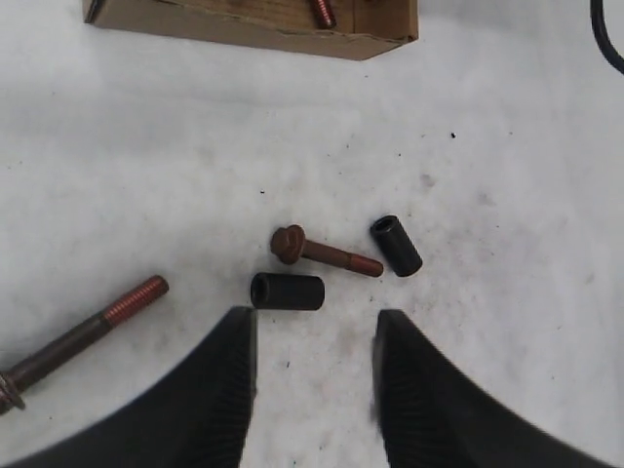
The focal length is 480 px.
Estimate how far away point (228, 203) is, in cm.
23.3
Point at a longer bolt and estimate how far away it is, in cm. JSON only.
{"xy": [83, 336], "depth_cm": 18.8}
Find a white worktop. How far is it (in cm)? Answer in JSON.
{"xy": [507, 156], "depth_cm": 35.7}
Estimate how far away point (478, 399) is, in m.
0.078
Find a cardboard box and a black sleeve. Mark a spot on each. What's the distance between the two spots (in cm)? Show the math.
Cardboard box: at (244, 29), depth ≈ 21.2 cm
Black sleeve: at (287, 292), depth ≈ 23.1 cm
Difference in the image plane ≈ 12.0 cm
Depth difference = 23.1 − 21.2 = 1.9 cm
Straight-line distance = √(difference in the image plane² + depth difference²) = √(12.0² + 1.9²) = 12.1 cm
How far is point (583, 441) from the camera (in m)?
0.406
